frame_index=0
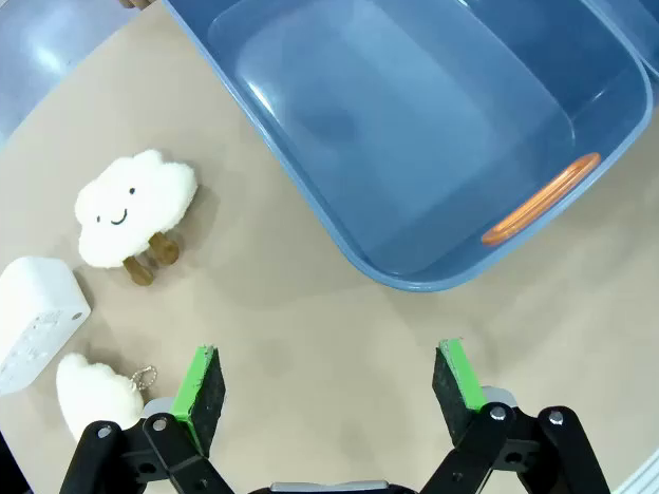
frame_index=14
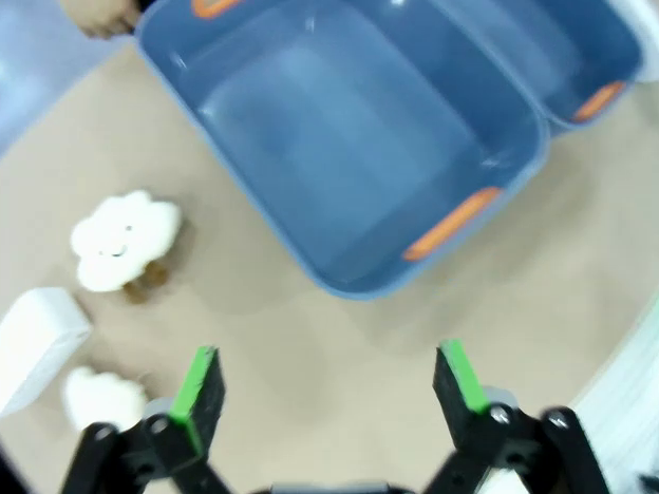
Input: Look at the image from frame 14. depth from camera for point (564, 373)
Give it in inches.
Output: ~12.5 inches
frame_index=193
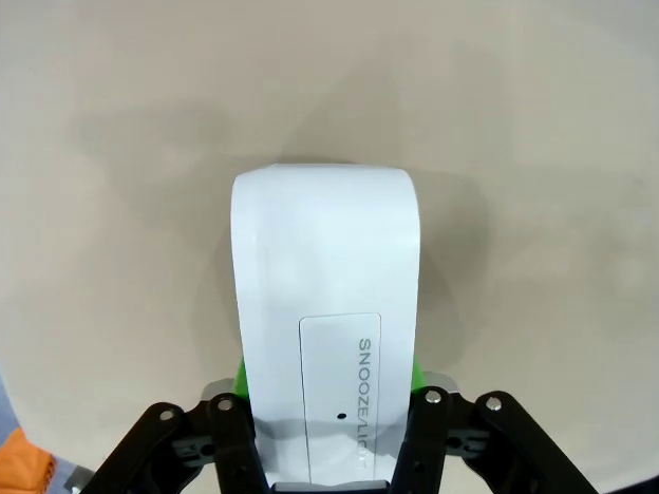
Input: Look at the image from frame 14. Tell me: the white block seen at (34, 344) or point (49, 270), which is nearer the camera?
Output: the white block seen at (34, 344)
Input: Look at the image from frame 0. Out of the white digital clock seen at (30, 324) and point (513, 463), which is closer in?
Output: point (513, 463)
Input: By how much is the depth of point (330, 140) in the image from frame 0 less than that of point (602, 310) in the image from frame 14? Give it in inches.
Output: 3.0 inches
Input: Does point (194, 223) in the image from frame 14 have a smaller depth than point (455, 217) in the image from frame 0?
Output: no
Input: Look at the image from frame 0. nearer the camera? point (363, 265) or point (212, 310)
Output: point (363, 265)
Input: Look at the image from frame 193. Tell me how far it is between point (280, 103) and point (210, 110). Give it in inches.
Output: ~1.1 inches
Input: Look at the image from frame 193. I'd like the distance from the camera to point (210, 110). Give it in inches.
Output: ~5.7 inches
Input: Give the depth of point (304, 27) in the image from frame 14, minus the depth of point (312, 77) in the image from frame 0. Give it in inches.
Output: 2.8 inches
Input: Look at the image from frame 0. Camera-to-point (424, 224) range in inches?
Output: ~9.2 inches
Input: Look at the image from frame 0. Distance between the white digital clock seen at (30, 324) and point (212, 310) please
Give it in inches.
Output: ~5.1 inches
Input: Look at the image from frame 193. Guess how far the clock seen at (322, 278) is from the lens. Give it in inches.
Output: ~3.5 inches
